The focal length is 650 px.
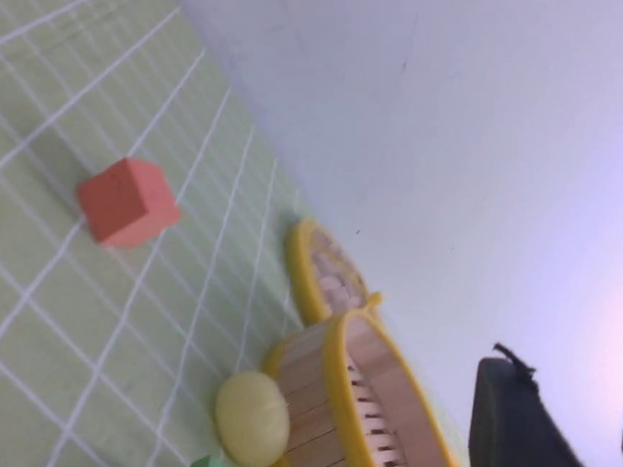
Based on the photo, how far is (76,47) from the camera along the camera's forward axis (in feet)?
1.468

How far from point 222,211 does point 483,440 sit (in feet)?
1.495

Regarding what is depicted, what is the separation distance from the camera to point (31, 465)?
0.250m

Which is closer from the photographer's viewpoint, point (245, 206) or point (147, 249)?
point (147, 249)

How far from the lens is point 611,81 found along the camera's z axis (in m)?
0.726

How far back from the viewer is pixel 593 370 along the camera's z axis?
924 millimetres

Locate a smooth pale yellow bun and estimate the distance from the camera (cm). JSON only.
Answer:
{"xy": [250, 418], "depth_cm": 36.8}

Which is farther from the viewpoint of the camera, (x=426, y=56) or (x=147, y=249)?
(x=426, y=56)

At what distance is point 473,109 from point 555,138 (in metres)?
0.104

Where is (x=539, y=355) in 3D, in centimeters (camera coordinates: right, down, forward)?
(32.3, 17.3, 91.3)

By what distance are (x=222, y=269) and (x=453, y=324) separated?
1.630 feet

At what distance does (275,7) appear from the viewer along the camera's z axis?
71.5 cm

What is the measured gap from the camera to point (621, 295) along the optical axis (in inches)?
33.80

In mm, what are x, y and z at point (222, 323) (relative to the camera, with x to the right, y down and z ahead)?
(-61, 62, 448)

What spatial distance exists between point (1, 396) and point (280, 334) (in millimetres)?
295

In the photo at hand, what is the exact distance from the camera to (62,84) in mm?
406

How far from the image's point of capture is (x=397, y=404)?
1.932 ft

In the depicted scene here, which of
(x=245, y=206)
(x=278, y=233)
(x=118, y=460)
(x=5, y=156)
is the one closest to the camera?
(x=118, y=460)
